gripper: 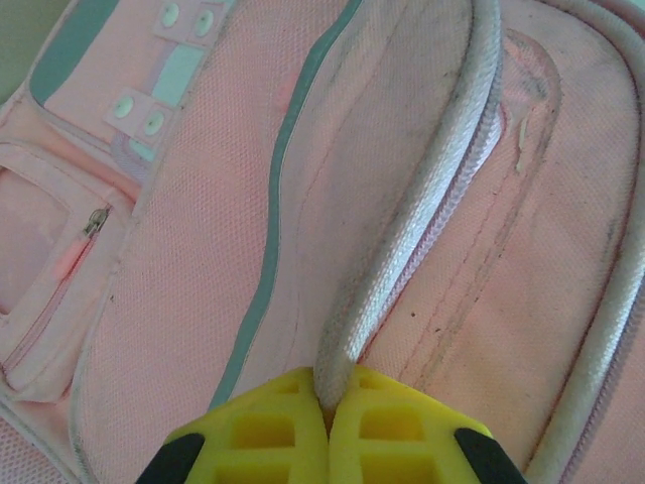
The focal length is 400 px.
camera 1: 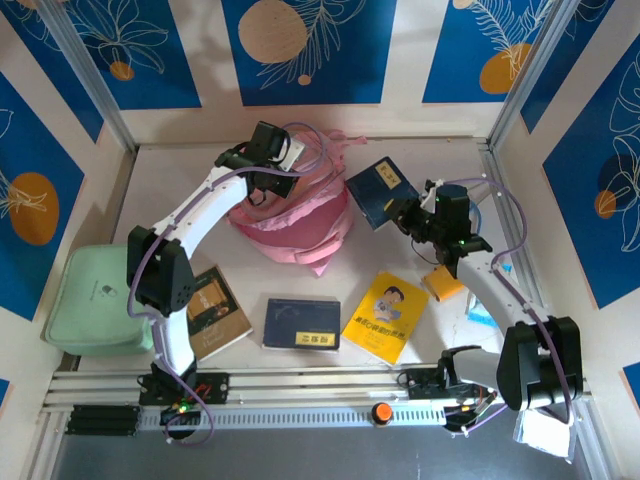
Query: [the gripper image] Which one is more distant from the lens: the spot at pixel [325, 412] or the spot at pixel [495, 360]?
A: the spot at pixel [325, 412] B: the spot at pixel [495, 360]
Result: B
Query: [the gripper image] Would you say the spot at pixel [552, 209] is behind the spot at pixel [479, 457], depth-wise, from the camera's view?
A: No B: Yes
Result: B
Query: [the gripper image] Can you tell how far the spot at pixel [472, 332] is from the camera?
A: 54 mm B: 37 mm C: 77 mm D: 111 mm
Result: D
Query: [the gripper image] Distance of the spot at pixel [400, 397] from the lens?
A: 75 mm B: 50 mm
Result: A
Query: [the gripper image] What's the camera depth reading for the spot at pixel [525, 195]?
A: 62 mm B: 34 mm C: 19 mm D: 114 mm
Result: D
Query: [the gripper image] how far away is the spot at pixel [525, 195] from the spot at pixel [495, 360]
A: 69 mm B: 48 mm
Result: B
